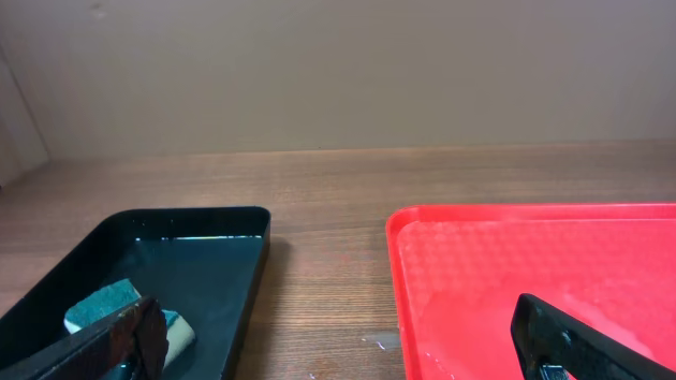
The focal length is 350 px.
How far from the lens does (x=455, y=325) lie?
0.939 ft

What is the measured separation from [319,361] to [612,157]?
56.6 cm

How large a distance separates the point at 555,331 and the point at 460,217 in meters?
0.350

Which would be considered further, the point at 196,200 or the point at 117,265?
the point at 196,200

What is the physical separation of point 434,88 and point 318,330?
0.431m

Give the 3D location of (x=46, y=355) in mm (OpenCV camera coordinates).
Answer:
(-53, 30, 63)

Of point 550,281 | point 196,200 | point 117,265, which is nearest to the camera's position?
point 550,281

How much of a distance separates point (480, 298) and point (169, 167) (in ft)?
1.678

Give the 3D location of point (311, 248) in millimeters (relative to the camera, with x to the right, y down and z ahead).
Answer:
(-29, 65, 385)

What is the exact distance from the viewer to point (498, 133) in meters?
0.605

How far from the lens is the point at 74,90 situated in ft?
1.886

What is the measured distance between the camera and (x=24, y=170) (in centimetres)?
58.4

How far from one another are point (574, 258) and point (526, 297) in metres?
0.327

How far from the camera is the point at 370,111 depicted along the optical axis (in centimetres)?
58.8

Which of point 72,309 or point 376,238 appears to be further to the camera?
point 376,238

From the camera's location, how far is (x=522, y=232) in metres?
0.390

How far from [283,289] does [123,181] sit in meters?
0.369

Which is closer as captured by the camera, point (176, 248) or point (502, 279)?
point (502, 279)

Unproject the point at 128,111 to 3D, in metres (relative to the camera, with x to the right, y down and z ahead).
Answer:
(-0.358, -0.135, 0.592)

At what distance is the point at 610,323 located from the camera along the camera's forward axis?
281 mm

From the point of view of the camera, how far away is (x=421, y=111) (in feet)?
1.924

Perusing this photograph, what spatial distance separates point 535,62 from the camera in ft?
1.786

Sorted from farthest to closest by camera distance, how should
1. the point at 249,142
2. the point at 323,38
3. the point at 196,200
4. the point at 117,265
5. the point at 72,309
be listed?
1. the point at 249,142
2. the point at 323,38
3. the point at 196,200
4. the point at 117,265
5. the point at 72,309
